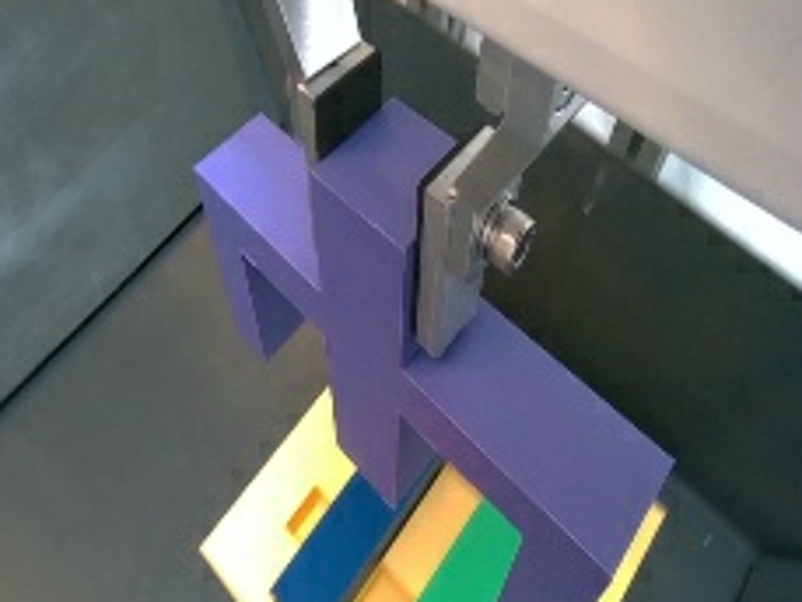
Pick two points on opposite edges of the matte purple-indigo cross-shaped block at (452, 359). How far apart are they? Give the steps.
True size: about 15.4 cm
Edges: (249, 125), (621, 553)
Size in the image = sqrt((621 - 249)^2 + (553 - 125)^2) = 567 px
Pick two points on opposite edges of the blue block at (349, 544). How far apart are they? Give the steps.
True size: about 4.0 cm
Edges: (319, 524), (374, 561)
Size in the image = sqrt((374 - 319)^2 + (561 - 524)^2) = 66 px
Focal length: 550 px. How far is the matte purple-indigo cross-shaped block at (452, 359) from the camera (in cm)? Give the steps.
Depth = focal length * true size / size in the image = 550 * 15.4 / 567 = 14.9 cm
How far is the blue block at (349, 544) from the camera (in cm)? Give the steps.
Depth = focal length * true size / size in the image = 550 * 4.0 / 66 = 33.3 cm
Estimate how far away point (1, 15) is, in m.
0.468
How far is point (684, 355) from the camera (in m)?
0.397
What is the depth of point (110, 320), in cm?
51.7
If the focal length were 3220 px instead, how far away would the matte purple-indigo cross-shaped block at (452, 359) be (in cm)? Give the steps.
Depth = focal length * true size / size in the image = 3220 * 15.4 / 567 = 87.5 cm
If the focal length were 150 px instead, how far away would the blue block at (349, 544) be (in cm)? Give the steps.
Depth = focal length * true size / size in the image = 150 * 4.0 / 66 = 9.1 cm
